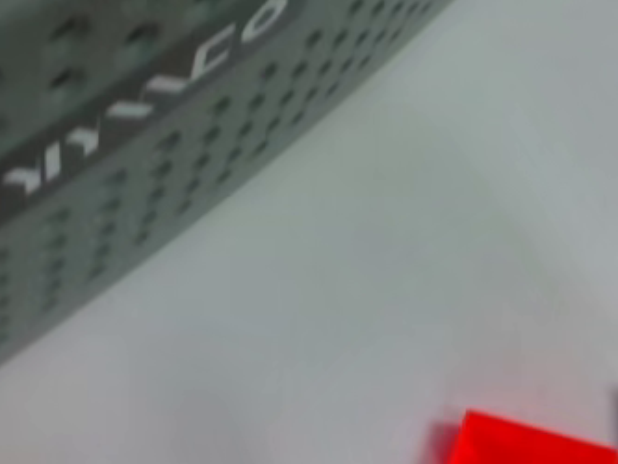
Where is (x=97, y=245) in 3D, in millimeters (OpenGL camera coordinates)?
(-36, -2, -193)

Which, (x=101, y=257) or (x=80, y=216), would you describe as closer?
(x=80, y=216)

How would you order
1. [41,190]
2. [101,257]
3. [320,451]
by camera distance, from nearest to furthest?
[41,190]
[101,257]
[320,451]

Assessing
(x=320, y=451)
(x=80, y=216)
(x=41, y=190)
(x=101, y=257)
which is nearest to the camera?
(x=41, y=190)

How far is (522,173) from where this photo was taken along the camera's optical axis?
0.281 metres

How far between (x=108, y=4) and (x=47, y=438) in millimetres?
138

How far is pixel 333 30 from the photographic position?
0.644 ft

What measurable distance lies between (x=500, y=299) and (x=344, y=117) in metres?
0.057

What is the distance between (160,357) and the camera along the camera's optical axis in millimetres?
242

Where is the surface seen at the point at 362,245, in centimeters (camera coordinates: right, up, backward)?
(1.2, -0.3, -26.3)

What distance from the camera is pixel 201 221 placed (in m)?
0.256

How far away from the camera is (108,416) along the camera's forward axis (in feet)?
0.771

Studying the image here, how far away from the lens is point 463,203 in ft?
0.899

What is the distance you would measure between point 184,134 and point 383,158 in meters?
0.103

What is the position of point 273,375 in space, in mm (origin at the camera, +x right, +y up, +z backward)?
(-8, -31, -247)

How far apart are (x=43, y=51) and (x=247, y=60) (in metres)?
0.061

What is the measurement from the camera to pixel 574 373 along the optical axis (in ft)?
0.867

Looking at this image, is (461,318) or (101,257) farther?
(461,318)

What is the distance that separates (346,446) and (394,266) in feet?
0.143

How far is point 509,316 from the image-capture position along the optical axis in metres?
0.266

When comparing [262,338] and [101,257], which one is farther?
[262,338]

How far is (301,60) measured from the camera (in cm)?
19.7
